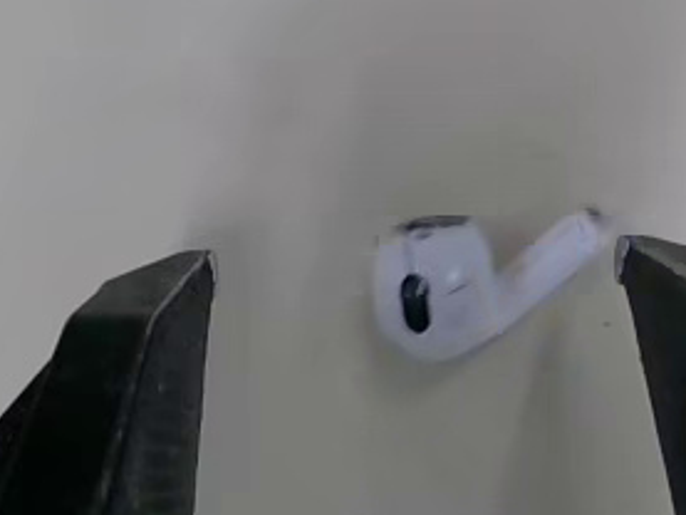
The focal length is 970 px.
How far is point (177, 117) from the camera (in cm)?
13.1
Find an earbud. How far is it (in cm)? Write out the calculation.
Location: (466, 283)
Opposite edges: (372, 291), (565, 284)
Apparent span = sqrt((565 - 372)**2 + (291 - 284)**2) = 193 px
True span ~ 2.6 cm
Distance = focal length * true span / apparent span = 970 * 2.6 / 193 = 13.1 cm
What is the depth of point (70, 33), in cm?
13.1
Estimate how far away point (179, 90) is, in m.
0.131
